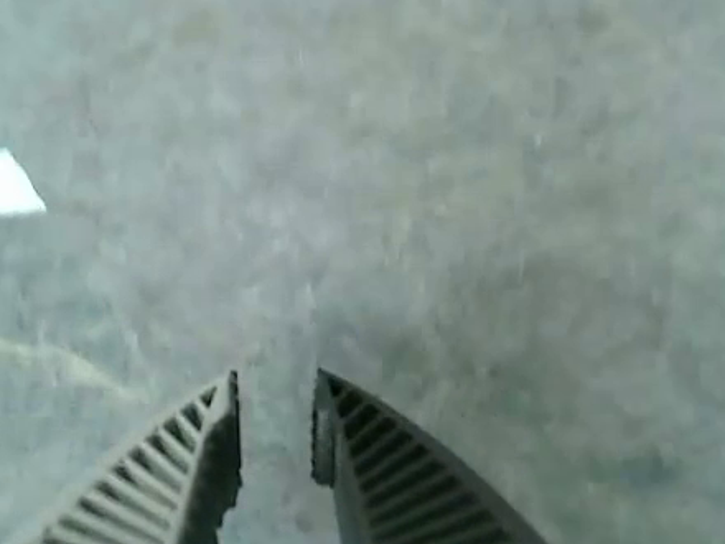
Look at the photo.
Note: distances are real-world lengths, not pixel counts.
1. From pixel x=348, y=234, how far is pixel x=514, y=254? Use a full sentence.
The vector from pixel x=348, y=234 to pixel x=514, y=254 has a length of 4.2 centimetres.
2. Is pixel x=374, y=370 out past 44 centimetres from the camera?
nope
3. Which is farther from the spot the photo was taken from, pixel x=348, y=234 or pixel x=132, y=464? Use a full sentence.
Given pixel x=348, y=234 and pixel x=132, y=464, the farther one from the lens is pixel x=348, y=234.
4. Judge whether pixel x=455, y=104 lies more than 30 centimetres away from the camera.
nope
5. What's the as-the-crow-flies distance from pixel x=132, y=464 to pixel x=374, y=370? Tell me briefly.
The 3D distance between pixel x=132, y=464 and pixel x=374, y=370 comes to 8.7 centimetres.
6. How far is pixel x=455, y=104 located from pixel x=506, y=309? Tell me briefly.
distance from pixel x=455, y=104 to pixel x=506, y=309 is roughly 5.9 centimetres
